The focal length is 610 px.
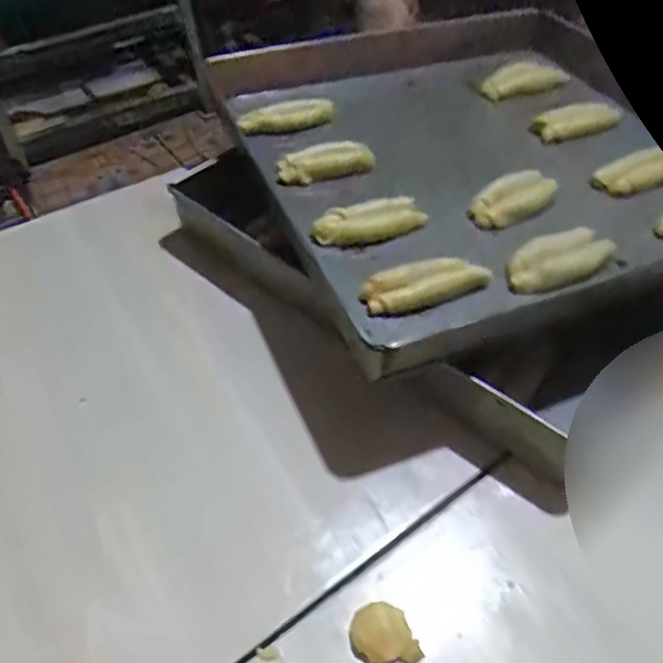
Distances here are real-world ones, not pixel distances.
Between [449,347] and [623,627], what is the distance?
0.213 m

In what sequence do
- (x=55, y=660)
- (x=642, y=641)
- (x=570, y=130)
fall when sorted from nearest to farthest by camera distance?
(x=642, y=641)
(x=55, y=660)
(x=570, y=130)

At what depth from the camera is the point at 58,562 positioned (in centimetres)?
56.8

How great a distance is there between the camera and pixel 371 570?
40.5 centimetres

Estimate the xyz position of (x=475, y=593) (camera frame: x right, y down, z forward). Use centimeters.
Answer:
(9.5, 17.4, 40.7)

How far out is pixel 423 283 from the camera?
0.488 m

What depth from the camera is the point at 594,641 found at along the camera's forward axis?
39.5cm

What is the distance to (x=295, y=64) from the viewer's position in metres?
0.709

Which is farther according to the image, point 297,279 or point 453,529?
point 297,279

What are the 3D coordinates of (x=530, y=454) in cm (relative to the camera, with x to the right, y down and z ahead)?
(14.5, 9.0, 44.7)

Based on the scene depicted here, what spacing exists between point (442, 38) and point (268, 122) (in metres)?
0.257

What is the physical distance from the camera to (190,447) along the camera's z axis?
0.609 meters

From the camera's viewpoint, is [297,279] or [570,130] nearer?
[297,279]

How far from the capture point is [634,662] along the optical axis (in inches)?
15.21

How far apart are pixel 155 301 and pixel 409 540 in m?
0.374

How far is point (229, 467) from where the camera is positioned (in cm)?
62.3

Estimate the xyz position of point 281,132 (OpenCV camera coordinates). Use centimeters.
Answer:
(-5.5, -22.0, 67.9)

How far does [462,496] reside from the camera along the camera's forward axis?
44.7cm

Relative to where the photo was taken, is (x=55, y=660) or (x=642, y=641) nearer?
(x=642, y=641)

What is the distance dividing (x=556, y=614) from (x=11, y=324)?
1.774ft

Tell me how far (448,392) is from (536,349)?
77mm

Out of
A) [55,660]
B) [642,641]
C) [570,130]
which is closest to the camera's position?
[642,641]

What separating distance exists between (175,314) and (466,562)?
0.392m
